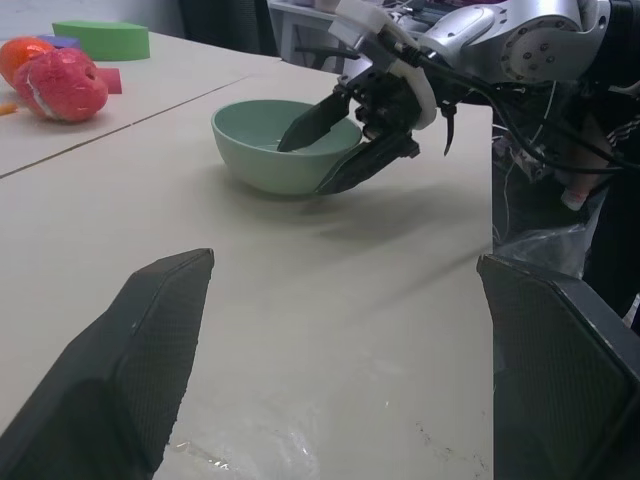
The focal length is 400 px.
What is the depth value of the spot at pixel x=110, y=122?

around 43.6 centimeters

the spot at pixel x=104, y=92 further than 100 centimeters from cam
(Y/N)

N

In this picture, how far from the camera is the spot at pixel x=557, y=311?

around 7.0 centimeters

Which one is more distant from the lens: the spot at pixel x=335, y=374 or the spot at pixel x=287, y=459?

the spot at pixel x=335, y=374

Tell me the distance between the camera and the spot at pixel x=307, y=113.

around 34.4 centimeters

